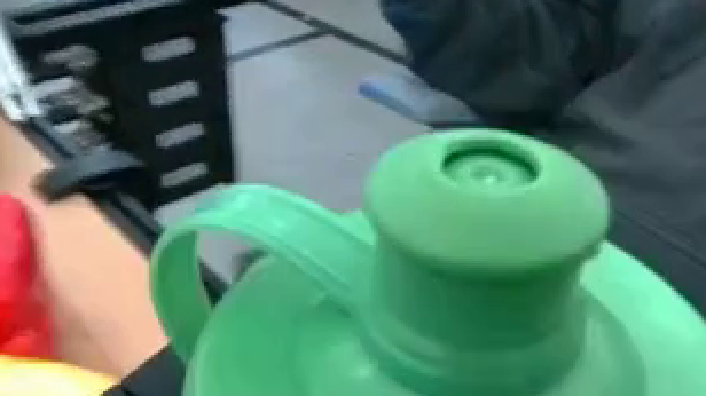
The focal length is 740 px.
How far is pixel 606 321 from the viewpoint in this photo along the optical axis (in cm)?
7.1

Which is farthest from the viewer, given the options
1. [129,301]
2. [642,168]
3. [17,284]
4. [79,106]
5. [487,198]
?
[79,106]

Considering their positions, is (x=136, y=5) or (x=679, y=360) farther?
(x=136, y=5)

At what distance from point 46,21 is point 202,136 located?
0.588 ft

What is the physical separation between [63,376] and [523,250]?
211 millimetres

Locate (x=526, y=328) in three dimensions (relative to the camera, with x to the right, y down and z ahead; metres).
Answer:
(0.014, 0.011, 0.060)

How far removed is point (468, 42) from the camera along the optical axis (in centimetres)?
67.5

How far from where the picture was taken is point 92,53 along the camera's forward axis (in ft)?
2.126

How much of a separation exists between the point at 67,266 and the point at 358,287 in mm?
336

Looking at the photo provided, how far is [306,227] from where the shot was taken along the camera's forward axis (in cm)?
7.2

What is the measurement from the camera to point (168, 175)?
2.387ft

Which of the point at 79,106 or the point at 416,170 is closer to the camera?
the point at 416,170

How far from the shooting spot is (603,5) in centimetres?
69.2

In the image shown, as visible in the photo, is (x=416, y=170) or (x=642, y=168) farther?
(x=642, y=168)

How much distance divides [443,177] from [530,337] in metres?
0.015

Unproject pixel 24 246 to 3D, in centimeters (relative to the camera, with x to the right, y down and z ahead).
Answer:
(-12.7, 1.9, 28.6)

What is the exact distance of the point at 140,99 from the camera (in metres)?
0.684

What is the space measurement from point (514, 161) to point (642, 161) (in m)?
0.500

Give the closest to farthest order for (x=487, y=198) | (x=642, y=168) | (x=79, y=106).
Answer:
(x=487, y=198) < (x=642, y=168) < (x=79, y=106)

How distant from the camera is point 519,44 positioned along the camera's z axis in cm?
69.0

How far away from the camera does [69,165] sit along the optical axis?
1.446 feet

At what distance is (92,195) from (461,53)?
0.380m

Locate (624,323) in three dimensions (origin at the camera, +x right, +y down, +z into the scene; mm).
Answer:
(27, 12, 73)
